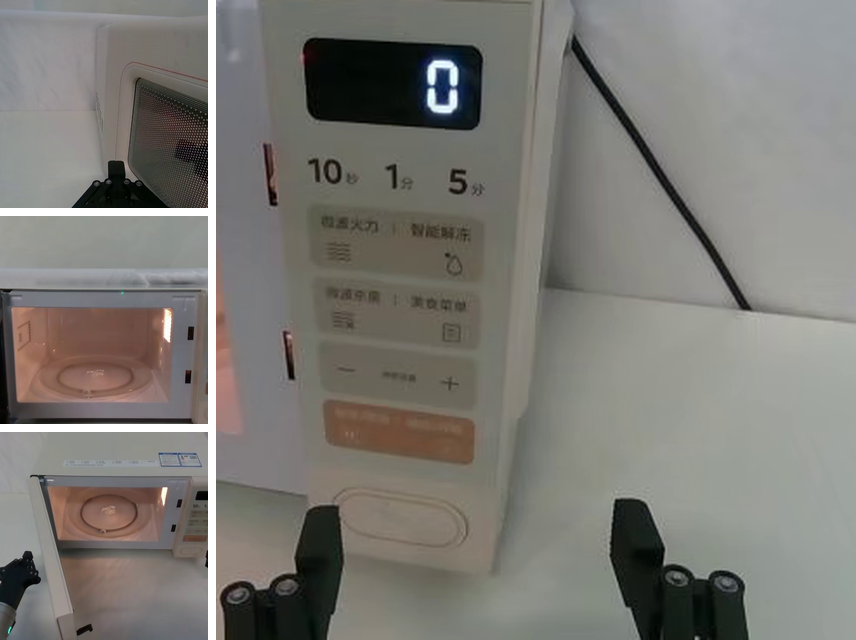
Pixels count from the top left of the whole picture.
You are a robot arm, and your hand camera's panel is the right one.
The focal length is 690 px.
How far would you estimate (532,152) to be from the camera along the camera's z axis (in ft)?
0.679

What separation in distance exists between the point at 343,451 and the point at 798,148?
37.4 cm

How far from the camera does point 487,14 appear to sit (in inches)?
7.15

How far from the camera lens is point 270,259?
22.5 centimetres

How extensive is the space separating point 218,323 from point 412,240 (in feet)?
0.692

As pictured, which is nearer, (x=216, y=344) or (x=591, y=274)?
(x=216, y=344)

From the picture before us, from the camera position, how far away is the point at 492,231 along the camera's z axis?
214 millimetres

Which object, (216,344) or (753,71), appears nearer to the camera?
(216,344)

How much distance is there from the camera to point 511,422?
0.930 feet

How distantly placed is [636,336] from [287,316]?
1.047ft

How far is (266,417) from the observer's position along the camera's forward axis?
10.30 inches

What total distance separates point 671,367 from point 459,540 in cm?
23.7

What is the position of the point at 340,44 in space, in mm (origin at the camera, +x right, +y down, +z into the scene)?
(-56, -79, 187)

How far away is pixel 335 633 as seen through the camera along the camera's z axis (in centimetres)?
28.4

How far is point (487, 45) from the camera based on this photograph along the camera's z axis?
186mm

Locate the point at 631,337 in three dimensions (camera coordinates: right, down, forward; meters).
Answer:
(0.067, 0.012, 0.509)

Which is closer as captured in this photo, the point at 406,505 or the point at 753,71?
the point at 406,505

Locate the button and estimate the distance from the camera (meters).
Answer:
(397, 524), 0.286 meters
